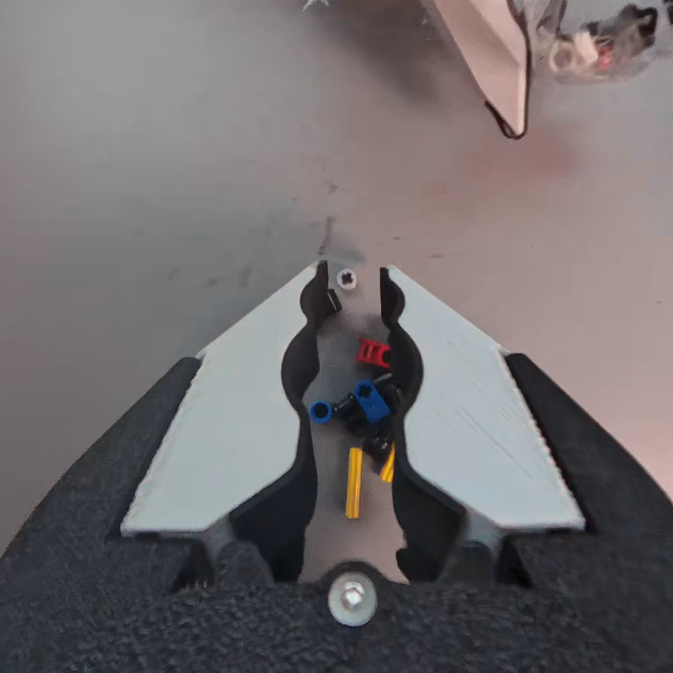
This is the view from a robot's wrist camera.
Say the depth of the yellow axle at (353, 490). Reply in plain English.
The depth is 0.16 m.
The yellow axle at (353, 490) is how far from the table at (115, 126)? Reply in plain English.
My estimate is 0.17 m.
Depth of the spot at (658, 152) from the viewer? Reply in plain English.
It's roughly 0.16 m from the lens.
Relative to the spot at (525, 30), how far back does the spot at (392, 8) sit? Reply in plain English.
The gap is 0.06 m.
From the camera, how far is the table at (115, 126)? Reply in plain English.
Maybe 0.18 m.
Estimate depth: the spot at (416, 550). Reply in plain English.
Approximately 0.16 m.
How much distance separates the camera from the spot at (73, 53)? Reply in plain English.
It's 0.18 m away.
How much further from the lens than the spot at (417, 445) is the spot at (657, 101)? Reply in plain English.
Roughly 0.08 m farther from the camera.
